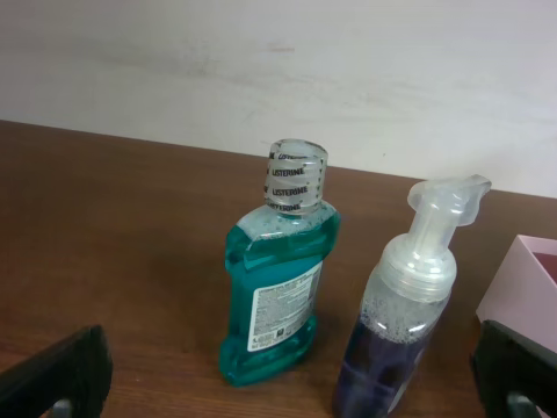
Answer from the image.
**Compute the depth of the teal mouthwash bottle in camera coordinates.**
20.5 cm.

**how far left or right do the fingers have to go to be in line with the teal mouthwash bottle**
Left by 0.8 cm.

